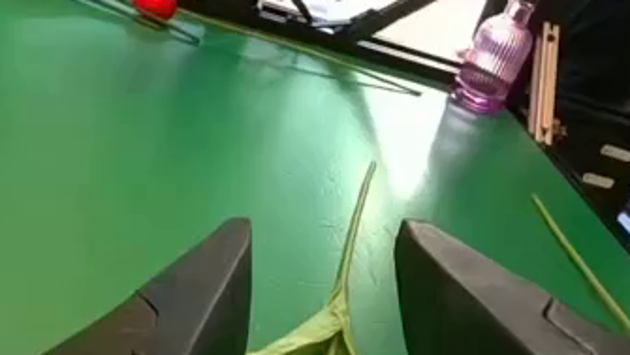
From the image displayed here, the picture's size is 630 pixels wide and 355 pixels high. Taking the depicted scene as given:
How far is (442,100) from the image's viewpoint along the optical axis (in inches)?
28.88

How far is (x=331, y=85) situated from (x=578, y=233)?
278mm

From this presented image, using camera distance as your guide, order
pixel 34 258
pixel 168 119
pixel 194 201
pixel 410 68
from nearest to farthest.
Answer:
1. pixel 34 258
2. pixel 194 201
3. pixel 168 119
4. pixel 410 68

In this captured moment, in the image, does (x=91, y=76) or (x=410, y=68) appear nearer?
(x=91, y=76)

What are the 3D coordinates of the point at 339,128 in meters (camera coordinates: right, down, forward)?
(0.022, -0.046, 0.564)

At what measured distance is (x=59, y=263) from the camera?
0.308 meters

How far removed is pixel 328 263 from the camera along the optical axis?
38.6 cm

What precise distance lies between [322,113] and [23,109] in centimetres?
27.0

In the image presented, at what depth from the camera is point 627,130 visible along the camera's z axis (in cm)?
85.5

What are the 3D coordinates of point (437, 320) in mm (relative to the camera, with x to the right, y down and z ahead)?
(17, 20, 87)

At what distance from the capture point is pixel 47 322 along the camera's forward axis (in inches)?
10.86

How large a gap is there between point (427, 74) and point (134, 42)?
0.376 meters

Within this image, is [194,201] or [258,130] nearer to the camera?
[194,201]

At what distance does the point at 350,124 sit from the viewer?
581mm

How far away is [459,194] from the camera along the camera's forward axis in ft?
1.746

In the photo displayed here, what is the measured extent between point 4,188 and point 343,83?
0.407 m

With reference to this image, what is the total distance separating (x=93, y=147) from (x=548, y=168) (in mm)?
468

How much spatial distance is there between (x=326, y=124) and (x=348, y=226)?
155 millimetres

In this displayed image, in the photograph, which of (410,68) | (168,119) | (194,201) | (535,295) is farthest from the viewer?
(410,68)

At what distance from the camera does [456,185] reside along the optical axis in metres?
0.545

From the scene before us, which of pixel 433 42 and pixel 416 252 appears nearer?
pixel 416 252

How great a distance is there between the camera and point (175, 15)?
0.678 meters

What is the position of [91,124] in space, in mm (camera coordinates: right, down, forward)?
(-162, -38, 428)
